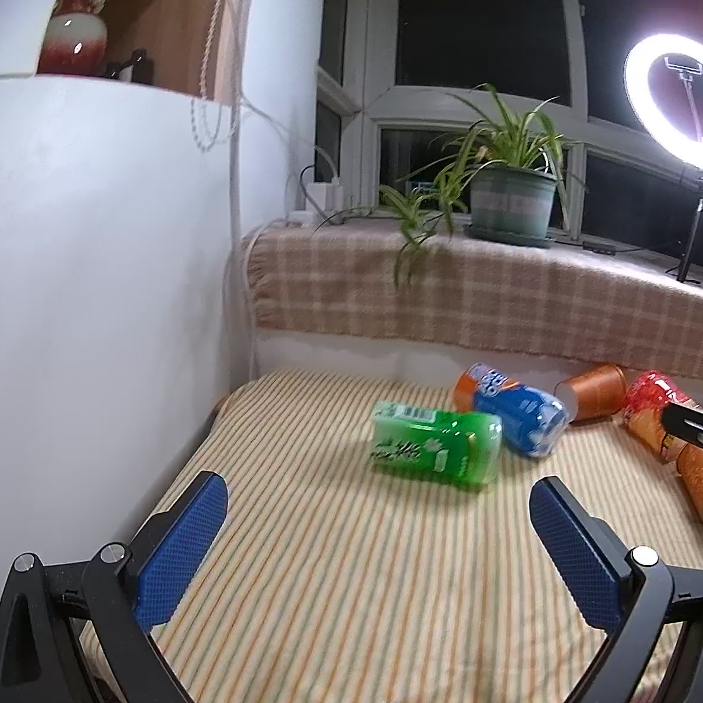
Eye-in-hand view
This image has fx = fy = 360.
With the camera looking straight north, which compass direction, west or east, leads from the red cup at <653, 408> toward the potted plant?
West
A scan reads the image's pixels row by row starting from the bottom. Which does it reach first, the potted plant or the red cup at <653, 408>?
The red cup
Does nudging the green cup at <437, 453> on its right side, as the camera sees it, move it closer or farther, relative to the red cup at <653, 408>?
Farther
